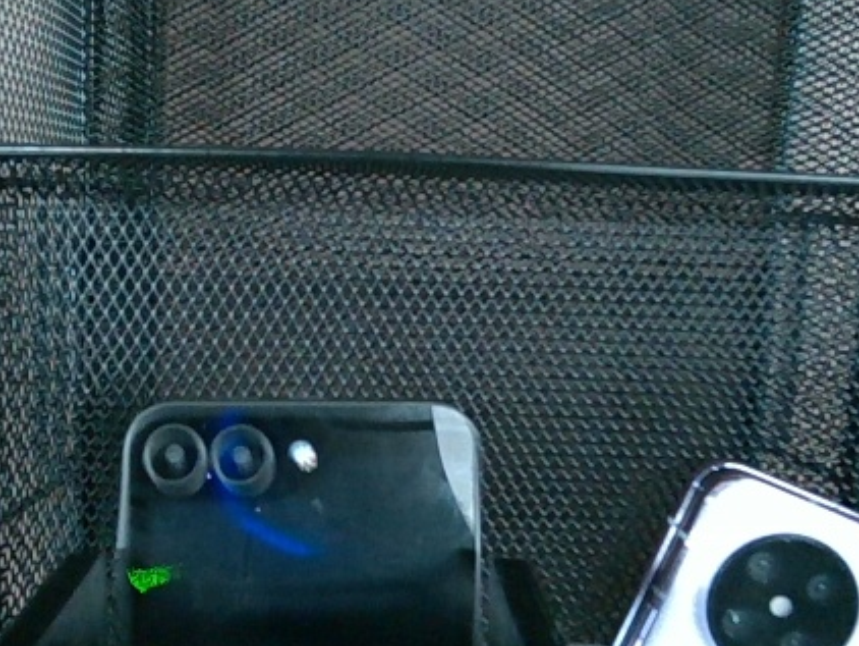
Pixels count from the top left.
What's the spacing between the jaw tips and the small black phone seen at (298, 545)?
The small black phone seen at (298, 545) sits 0.7 inches from the gripper's fingertips.
